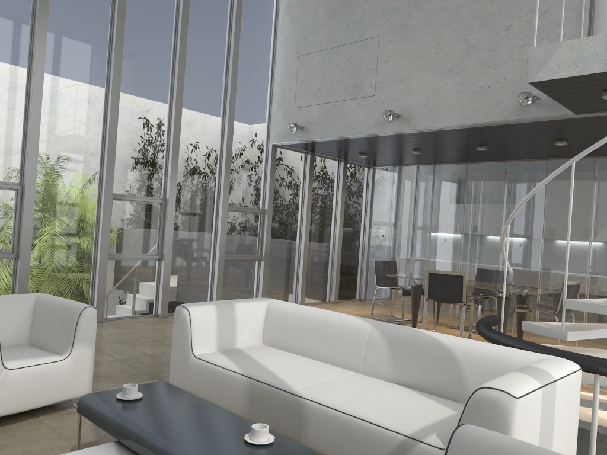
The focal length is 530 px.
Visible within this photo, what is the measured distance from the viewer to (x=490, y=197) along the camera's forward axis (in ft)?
28.9

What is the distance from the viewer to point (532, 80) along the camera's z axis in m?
4.43

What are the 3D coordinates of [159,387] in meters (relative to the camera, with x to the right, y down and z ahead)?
(-0.80, 0.89, 2.91)

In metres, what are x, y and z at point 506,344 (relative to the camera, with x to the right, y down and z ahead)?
(1.36, 0.78, 3.52)

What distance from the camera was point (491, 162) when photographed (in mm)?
8798

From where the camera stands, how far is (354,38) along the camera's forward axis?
7436 millimetres

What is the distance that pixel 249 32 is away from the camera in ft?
27.0

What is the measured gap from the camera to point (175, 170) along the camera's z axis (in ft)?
23.7

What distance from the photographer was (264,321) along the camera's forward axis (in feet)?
14.1

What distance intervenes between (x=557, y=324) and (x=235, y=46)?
615cm

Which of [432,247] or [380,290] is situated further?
[380,290]

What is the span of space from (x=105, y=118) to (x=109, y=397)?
186 inches

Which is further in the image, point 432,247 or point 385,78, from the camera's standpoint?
point 432,247

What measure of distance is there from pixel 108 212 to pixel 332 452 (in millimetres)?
4773

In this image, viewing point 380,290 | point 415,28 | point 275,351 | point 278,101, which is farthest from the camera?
point 380,290

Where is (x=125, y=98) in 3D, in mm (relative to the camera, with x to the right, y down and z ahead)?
(-2294, -1674, 6793)

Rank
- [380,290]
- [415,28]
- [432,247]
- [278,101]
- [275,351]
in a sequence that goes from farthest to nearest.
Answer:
[380,290], [432,247], [278,101], [415,28], [275,351]

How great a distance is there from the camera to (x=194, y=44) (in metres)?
7.51

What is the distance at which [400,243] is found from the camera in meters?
9.94

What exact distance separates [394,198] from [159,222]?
4725 millimetres

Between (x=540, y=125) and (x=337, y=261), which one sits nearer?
(x=540, y=125)

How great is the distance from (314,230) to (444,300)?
3197mm

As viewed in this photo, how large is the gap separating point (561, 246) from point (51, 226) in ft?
23.4
